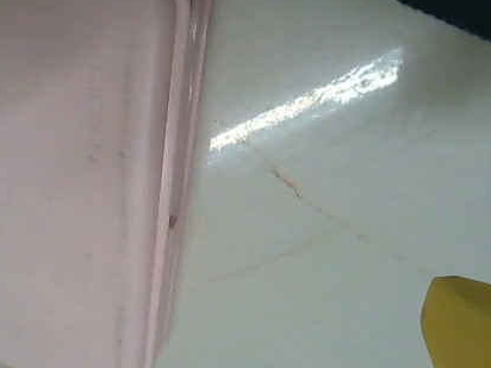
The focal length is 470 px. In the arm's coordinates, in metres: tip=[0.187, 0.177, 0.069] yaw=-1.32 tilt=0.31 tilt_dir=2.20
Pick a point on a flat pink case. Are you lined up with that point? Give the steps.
Flat pink case: at (33, 142)
Spot straight below the gripper: (247, 142)
Offset right in the picture ≈ -0.054 m
Offset up in the picture ≈ 0.008 m
Picture right, in the arm's axes = (cos(yaw), sin(yaw)) = (cos(-1.32), sin(-1.32)) = (0.248, -0.969)
Picture up, in the arm's axes = (-sin(yaw), cos(yaw)) = (0.969, 0.248)
Move = offset right · picture right + offset up · picture up = -0.054 · (0.248, -0.969) + 0.008 · (0.969, 0.248) = (-0.006, 0.054) m
Target = tip + move = (0.187, 0.177) + (-0.006, 0.054) = (0.181, 0.231) m
Distance to move = √((-0.006)² + 0.054²) = 0.054 m
Lined up (within 0.02 m)? 0.054 ≥ 0.02, so no
